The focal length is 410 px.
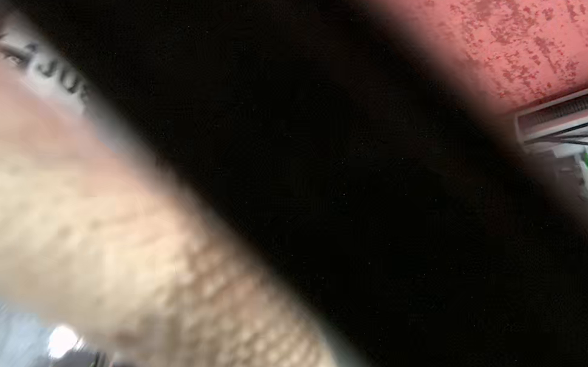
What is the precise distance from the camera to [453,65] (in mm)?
407

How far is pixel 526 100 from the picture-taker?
43.9 cm

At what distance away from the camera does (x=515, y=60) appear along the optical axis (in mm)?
392

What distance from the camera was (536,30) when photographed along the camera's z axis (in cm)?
35.9

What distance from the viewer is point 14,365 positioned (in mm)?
273

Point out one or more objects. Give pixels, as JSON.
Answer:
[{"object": "scarf", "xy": [125, 250]}]

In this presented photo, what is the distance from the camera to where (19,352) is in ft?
0.91

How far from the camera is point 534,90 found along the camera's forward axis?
1.396ft
